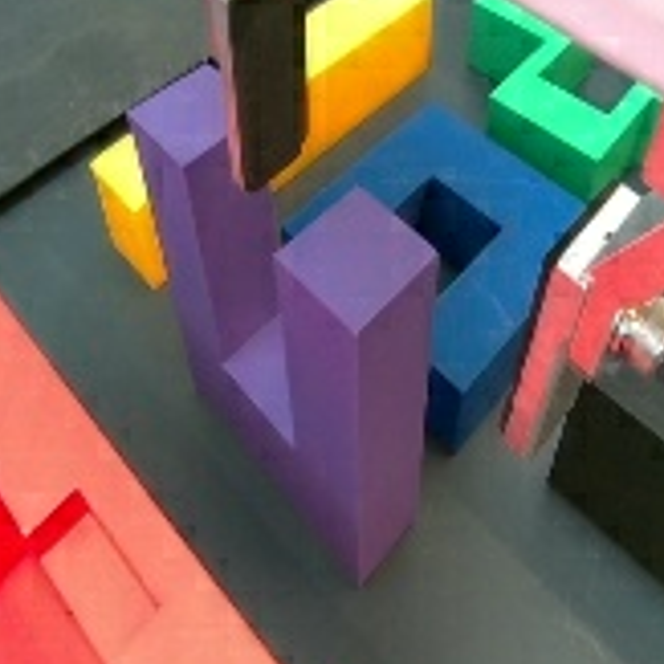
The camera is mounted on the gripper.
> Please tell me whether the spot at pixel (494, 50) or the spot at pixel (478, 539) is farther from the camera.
spot at pixel (494, 50)
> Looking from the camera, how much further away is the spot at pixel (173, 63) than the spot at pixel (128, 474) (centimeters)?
20.0
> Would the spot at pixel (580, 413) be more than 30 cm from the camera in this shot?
nope
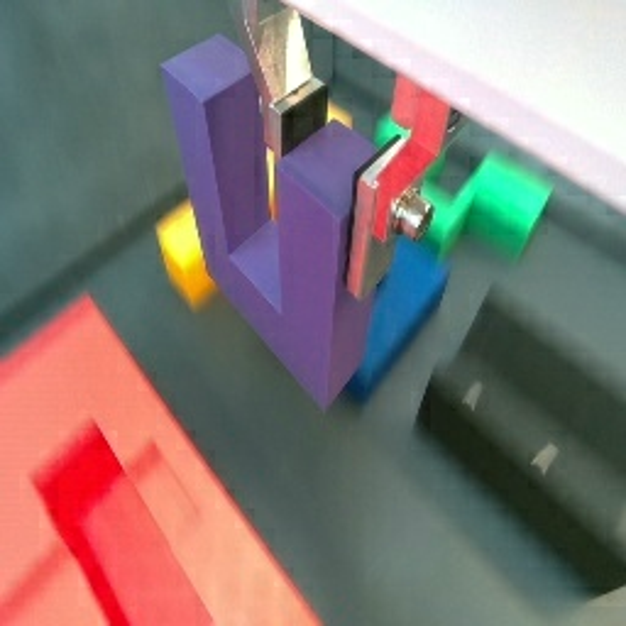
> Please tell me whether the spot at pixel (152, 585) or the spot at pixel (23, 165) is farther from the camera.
spot at pixel (23, 165)
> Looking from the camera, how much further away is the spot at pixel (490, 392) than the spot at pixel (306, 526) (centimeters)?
3.6
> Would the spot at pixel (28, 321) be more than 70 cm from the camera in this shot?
nope
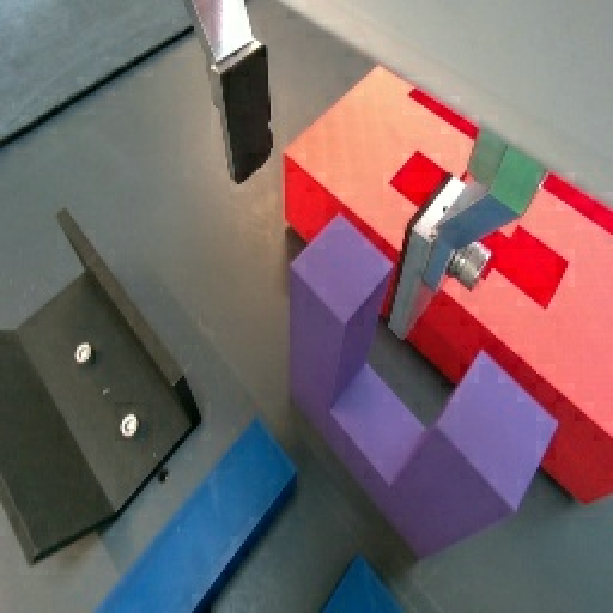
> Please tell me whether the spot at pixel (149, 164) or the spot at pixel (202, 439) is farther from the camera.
spot at pixel (149, 164)
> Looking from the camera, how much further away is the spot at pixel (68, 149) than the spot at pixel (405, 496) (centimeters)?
14.9
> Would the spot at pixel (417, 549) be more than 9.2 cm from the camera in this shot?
yep
